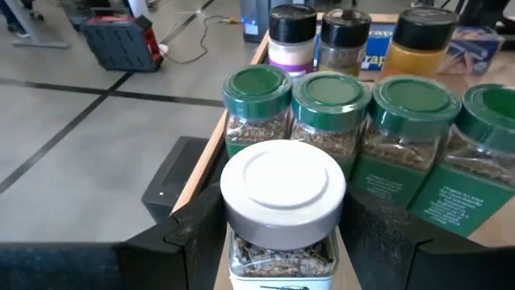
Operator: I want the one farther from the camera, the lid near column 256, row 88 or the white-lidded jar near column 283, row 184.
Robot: lid
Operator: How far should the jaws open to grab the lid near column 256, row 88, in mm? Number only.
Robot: 38
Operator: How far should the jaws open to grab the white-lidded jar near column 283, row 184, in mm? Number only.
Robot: 40
